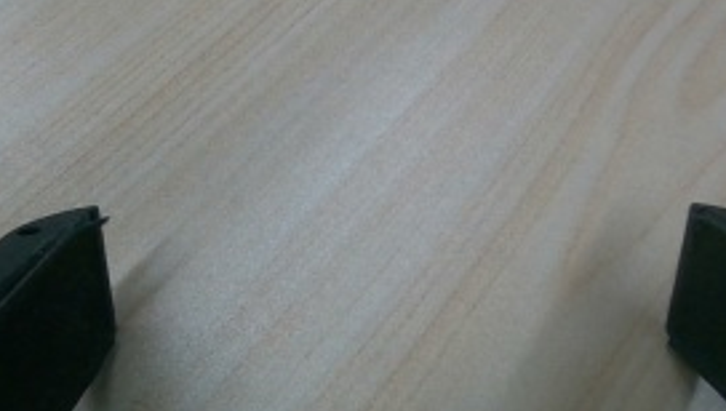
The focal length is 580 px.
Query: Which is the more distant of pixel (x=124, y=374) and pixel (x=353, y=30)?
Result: Pixel (x=353, y=30)
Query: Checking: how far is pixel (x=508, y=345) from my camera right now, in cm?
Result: About 9.8 cm
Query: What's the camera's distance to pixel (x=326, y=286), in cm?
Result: About 10.1 cm
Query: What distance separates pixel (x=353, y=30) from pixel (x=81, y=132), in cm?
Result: About 6.0 cm
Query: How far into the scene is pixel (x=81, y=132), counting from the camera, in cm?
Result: About 11.2 cm
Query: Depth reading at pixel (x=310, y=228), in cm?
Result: About 10.5 cm
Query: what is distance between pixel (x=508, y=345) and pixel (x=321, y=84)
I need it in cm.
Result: About 6.2 cm
